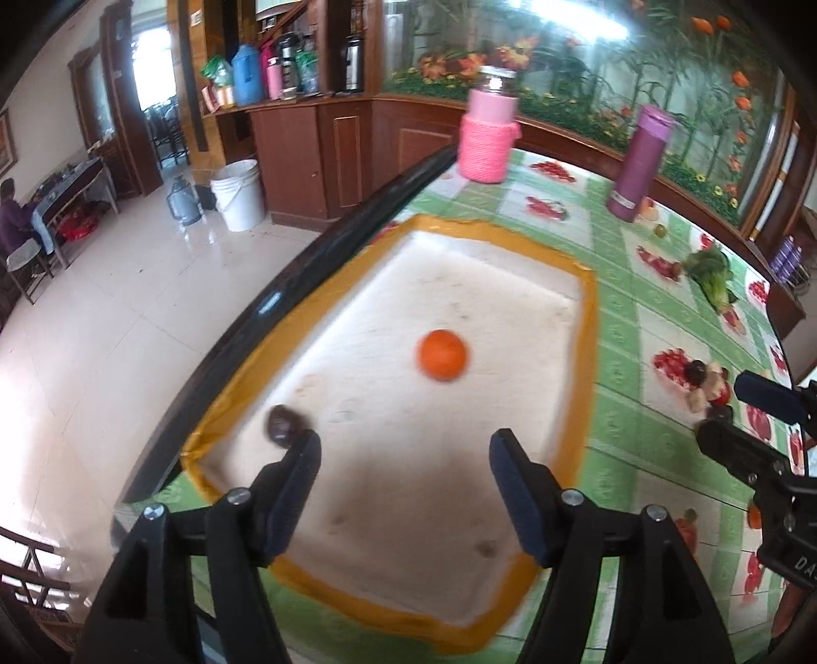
The span of the small orange fruit near <440, 351> from edge to edge is three centimetres.
